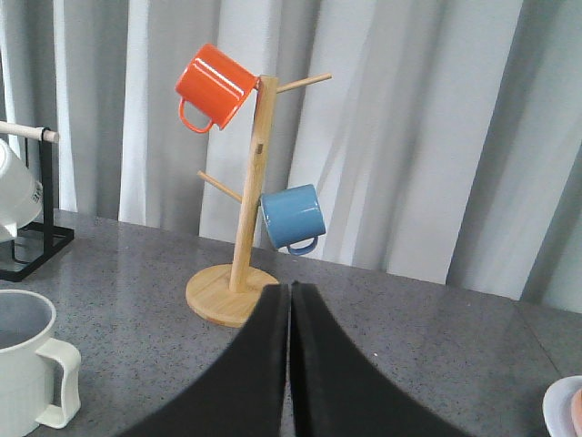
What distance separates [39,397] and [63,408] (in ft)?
0.073

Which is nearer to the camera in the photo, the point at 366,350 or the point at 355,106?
the point at 366,350

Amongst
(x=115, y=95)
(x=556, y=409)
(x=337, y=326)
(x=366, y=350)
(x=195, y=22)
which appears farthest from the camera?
(x=115, y=95)

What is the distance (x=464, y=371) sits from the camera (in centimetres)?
53.8

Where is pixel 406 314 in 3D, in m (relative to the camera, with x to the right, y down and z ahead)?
(0.165, 0.149, 0.629)

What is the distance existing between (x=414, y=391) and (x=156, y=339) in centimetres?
28.9

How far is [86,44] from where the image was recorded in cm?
65.5

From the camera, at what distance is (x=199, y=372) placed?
46.6 cm

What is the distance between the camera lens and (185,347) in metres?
0.497

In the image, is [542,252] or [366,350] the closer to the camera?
[366,350]

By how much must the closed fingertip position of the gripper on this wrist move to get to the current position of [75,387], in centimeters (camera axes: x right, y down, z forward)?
(-17.7, 11.5, 25.4)

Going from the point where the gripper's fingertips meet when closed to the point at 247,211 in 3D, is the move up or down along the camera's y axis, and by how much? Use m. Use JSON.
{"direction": "up", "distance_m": 0.027}

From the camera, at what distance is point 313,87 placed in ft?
2.103

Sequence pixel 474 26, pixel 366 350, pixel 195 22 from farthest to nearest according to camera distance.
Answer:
pixel 195 22, pixel 474 26, pixel 366 350

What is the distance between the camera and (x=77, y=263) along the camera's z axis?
0.609 metres

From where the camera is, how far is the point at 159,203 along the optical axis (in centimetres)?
74.8

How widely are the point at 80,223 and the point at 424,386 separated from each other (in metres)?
0.552

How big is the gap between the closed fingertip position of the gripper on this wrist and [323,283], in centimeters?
56.2

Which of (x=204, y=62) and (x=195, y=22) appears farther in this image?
(x=195, y=22)

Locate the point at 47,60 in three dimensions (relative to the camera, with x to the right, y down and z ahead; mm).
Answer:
(-364, -223, 686)

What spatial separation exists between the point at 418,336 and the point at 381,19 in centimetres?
41.5

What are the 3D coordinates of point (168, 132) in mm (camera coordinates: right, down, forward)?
(-186, -118, 701)

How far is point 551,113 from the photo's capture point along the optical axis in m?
0.611

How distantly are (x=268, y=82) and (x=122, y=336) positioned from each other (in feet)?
1.054

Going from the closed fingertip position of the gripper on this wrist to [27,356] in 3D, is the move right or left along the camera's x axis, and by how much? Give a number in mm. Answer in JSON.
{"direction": "left", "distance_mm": 199}

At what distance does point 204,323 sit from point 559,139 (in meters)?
0.529

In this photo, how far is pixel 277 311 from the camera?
95 mm
